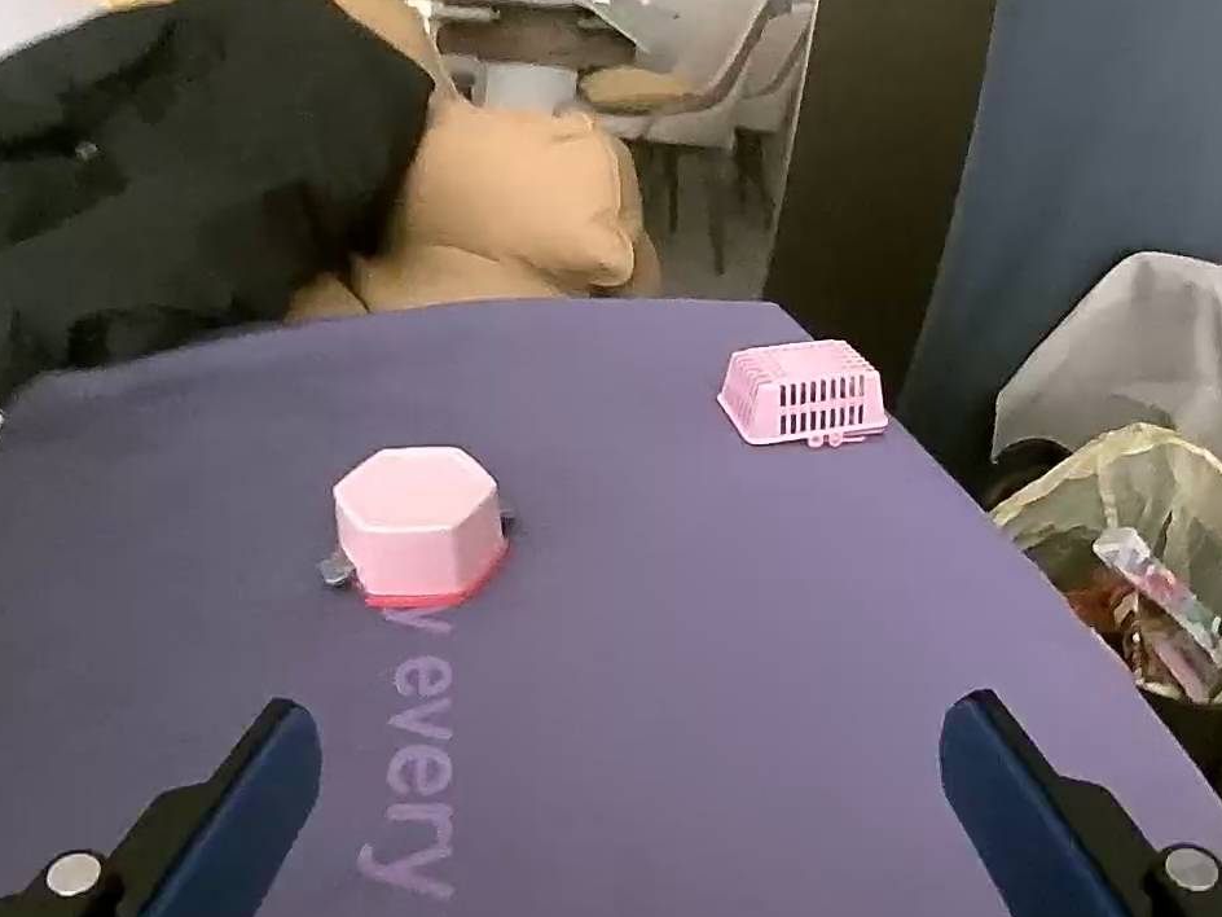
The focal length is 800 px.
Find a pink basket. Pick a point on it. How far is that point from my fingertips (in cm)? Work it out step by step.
Where the fingertips would meet: pixel (625, 701), depth ≈ 13.1 cm
Pink basket: pixel (810, 389), depth ≈ 39.7 cm
Forward = object depth - fingertip depth = 39.7 - 13.1 = 26.6 cm
Right of the fingertips ≈ 9.4 cm
Down from the fingertips ≈ -8.8 cm
Total distance = √(forward² + right² + down²) = √(26.6² + 9.4² + (-8.8)²) = 29.6 cm
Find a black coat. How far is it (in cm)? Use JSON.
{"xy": [141, 184], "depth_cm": 47.8}
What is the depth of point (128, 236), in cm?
43.3
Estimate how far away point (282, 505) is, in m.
0.334
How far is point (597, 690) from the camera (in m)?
0.261
